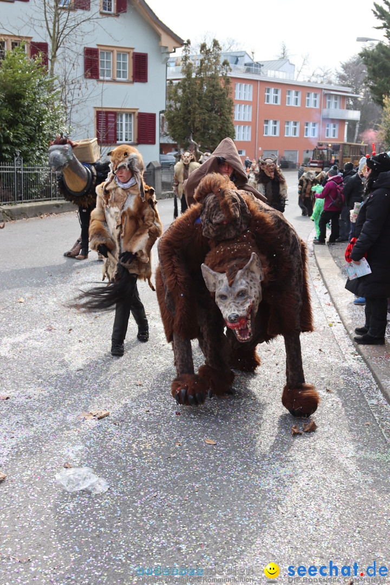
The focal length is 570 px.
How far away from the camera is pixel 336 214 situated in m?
13.6

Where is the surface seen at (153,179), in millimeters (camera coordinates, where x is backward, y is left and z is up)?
(-25094, 1818, 4979)

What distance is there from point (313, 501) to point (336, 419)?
1191mm

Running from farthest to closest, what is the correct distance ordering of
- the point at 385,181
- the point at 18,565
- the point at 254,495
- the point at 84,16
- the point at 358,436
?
the point at 84,16, the point at 385,181, the point at 358,436, the point at 254,495, the point at 18,565

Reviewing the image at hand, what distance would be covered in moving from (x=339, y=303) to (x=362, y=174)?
70.1 inches

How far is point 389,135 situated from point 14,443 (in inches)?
897

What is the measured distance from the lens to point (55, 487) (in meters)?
3.34

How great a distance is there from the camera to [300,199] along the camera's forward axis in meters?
20.4

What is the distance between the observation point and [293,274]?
4008mm

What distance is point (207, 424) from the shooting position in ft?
13.8

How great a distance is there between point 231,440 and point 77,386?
1.59m

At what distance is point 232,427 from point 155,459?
0.71 meters

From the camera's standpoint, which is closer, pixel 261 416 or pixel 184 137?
pixel 261 416

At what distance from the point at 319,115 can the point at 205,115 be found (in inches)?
1067

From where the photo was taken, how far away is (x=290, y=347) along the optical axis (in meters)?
4.18

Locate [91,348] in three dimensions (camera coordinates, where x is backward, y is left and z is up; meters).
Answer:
(-5.92, 1.07, -0.58)

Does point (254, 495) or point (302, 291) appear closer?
point (254, 495)

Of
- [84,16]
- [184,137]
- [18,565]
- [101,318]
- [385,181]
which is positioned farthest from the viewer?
[184,137]

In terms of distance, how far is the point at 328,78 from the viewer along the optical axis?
258 ft

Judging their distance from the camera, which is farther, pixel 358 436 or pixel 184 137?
pixel 184 137

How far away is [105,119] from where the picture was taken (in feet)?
97.6

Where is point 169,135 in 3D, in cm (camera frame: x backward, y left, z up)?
(-4088, 180, 1125)

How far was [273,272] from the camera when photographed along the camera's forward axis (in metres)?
3.96
